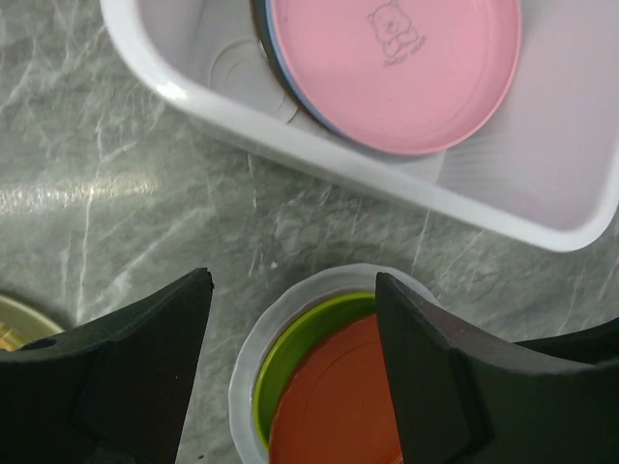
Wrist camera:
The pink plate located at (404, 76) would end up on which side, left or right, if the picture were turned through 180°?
left
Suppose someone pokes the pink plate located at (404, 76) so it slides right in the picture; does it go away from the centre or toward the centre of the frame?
away from the centre
